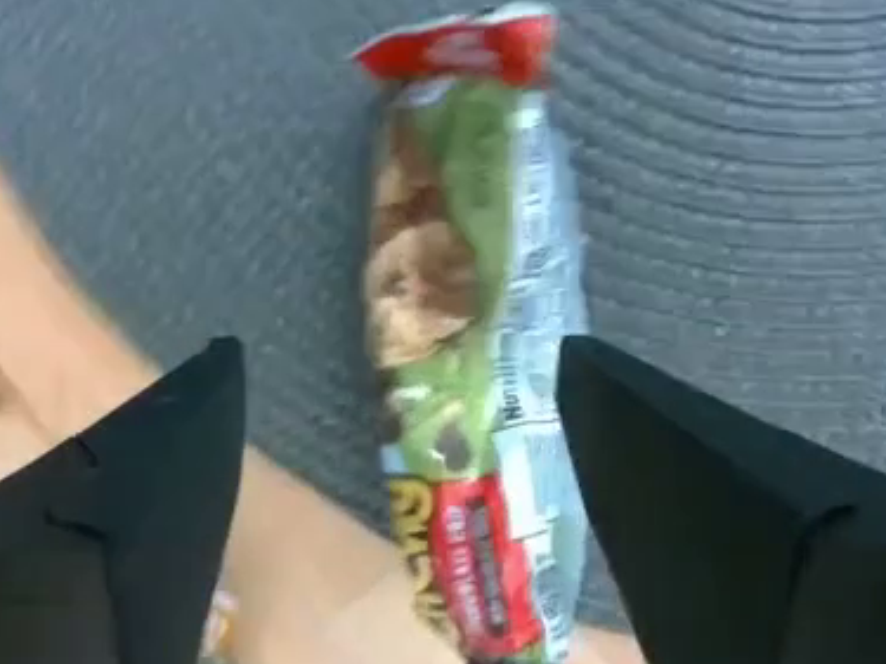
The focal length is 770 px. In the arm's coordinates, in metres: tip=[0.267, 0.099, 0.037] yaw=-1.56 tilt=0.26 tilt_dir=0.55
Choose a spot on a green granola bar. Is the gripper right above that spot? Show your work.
Green granola bar: pixel (457, 414)
Spot straight below the gripper: (428, 336)
Offset right in the picture ~ 0.005 m
Offset up in the picture ~ -0.013 m
Picture right, in the arm's axes = (cos(yaw), sin(yaw)) = (cos(-1.56), sin(-1.56)) = (0.011, -1.000)
Picture up, in the arm's axes = (-sin(yaw), cos(yaw)) = (1.000, 0.011)
Move = offset right * picture right + offset up * picture up = 0.005 * (0.011, -1.000) + (-0.013) * (1.000, 0.011) = (-0.013, -0.005) m
Target = tip + move = (0.267, 0.099) + (-0.013, -0.005) = (0.254, 0.094) m
Length of the move = sqrt((-0.013)**2 + (-0.005)**2) = 0.014 m
Lined up (within 0.02 m)? 0.014 < 0.02, so yes
